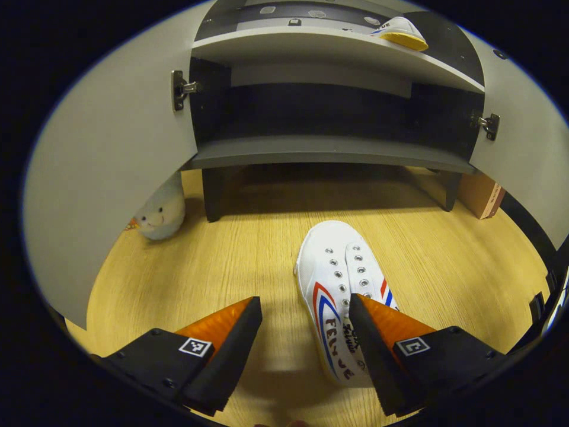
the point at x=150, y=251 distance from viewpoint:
0.243 m
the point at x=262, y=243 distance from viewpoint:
0.261 m
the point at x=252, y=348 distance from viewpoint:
0.145 m
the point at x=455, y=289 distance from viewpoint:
0.164 m
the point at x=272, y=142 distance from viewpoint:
0.234 m
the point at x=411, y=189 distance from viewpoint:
0.366 m
